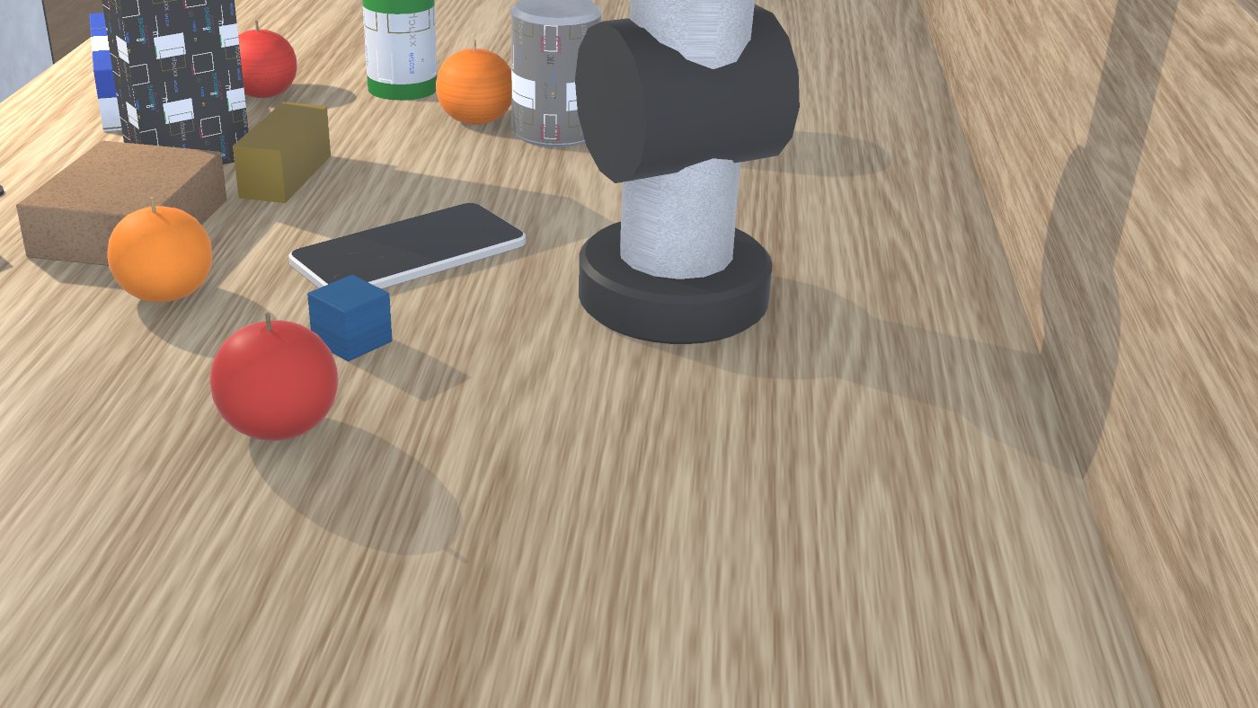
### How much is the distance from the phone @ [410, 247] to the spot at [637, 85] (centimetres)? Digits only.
24.5

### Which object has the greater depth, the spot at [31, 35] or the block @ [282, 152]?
spot at [31, 35]

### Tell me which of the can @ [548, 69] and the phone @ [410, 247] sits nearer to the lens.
phone

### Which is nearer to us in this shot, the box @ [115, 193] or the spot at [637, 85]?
spot at [637, 85]

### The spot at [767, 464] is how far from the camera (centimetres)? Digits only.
77.5

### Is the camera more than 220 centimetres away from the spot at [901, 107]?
no

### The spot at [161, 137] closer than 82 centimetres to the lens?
no

